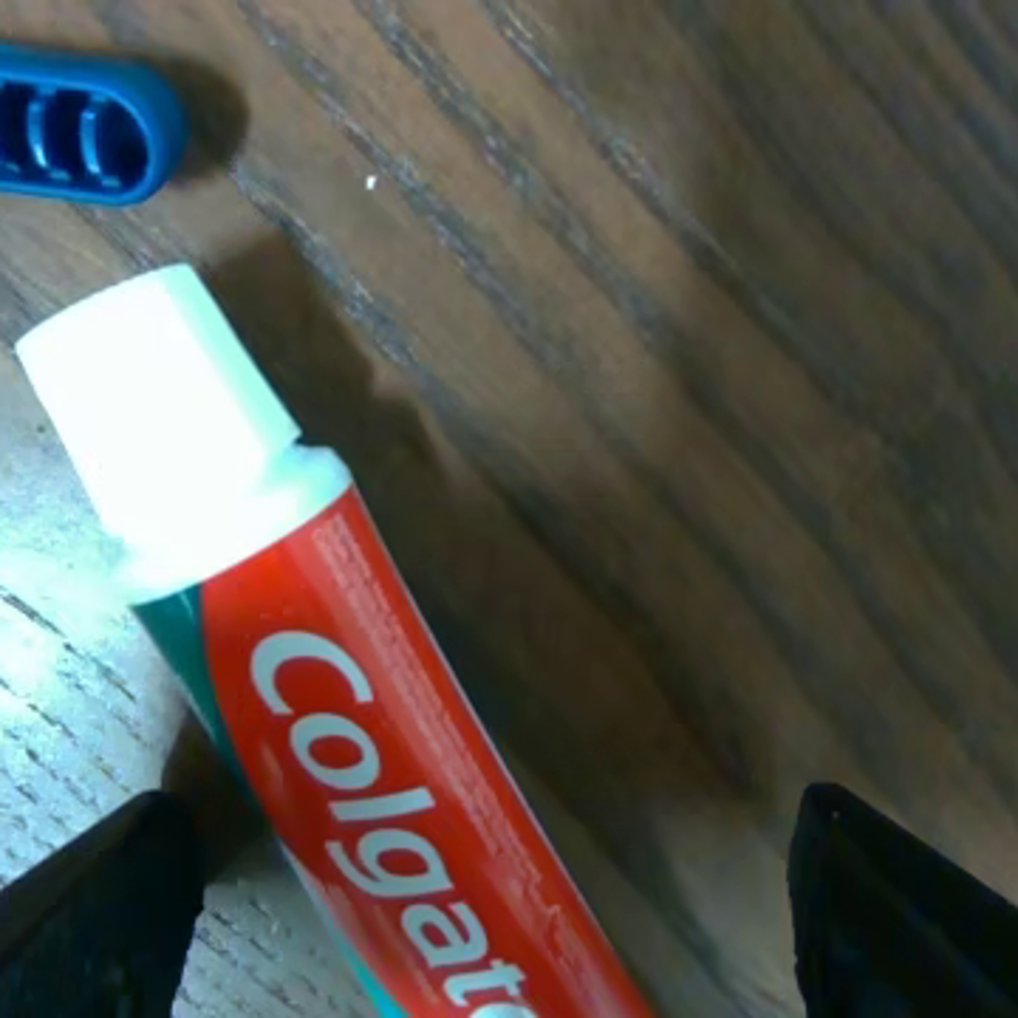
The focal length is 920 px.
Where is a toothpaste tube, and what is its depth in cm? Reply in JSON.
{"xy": [278, 612], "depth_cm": 7.1}
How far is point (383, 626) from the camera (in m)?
0.075
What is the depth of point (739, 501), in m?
0.096
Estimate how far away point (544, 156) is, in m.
0.088
